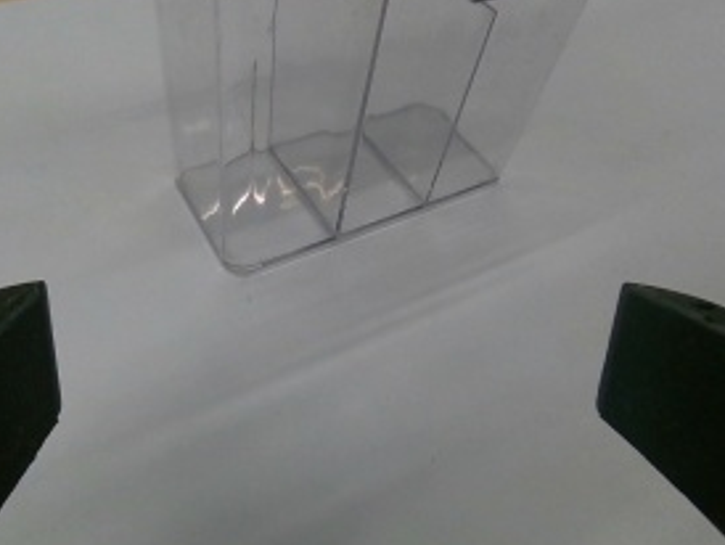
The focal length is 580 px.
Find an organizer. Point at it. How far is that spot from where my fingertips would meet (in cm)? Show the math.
Where the fingertips would meet: pixel (342, 309), depth ≈ 11.2 cm
Organizer: pixel (355, 88), depth ≈ 16.8 cm
Forward = object depth - fingertip depth = 16.8 - 11.2 = 5.6 cm
Right of the fingertips ≈ 0.9 cm
Down from the fingertips ≈ -6.4 cm
Distance = √(forward² + right² + down²) = √(5.6² + 0.9² + (-6.4)²) = 8.6 cm
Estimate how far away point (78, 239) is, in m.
0.209
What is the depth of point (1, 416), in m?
0.078
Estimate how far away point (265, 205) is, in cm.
19.5
